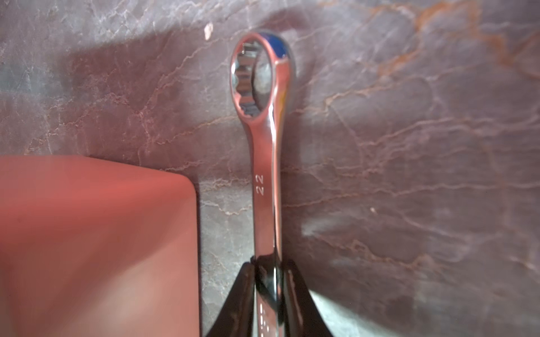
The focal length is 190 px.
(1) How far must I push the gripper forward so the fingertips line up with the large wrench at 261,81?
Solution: About 3.4 centimetres
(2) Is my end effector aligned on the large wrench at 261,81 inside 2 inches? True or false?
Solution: False
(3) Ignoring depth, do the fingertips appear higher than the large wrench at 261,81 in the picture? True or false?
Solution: False
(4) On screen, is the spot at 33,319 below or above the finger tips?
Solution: Below
